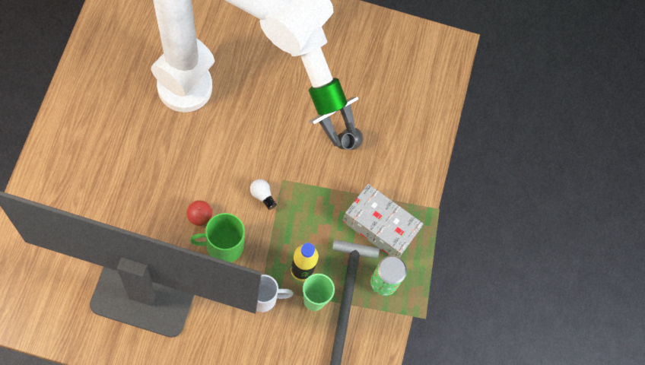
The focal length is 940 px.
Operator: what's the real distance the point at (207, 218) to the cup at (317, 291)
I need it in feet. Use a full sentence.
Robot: Measured point to point, the point at (207, 218) and the cup at (317, 291) are 1.0 ft apart.
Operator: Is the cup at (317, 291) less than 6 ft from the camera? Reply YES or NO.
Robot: NO
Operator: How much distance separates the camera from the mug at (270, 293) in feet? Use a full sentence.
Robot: The image puts the mug at (270, 293) at a depth of 7.2 ft.
